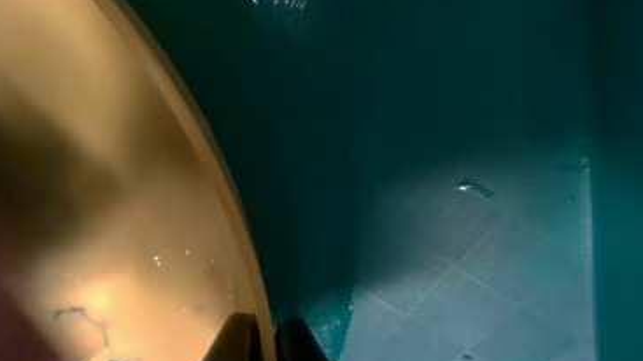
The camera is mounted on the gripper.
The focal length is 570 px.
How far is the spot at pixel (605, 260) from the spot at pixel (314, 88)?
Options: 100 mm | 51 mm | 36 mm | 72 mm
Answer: 51 mm
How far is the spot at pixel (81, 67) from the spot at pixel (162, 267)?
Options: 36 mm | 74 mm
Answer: 36 mm
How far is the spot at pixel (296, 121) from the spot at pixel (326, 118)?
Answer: 5 mm
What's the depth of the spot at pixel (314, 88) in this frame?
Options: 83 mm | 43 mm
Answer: 83 mm
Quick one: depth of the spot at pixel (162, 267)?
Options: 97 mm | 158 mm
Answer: 97 mm
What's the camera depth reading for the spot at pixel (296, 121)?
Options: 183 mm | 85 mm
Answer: 85 mm
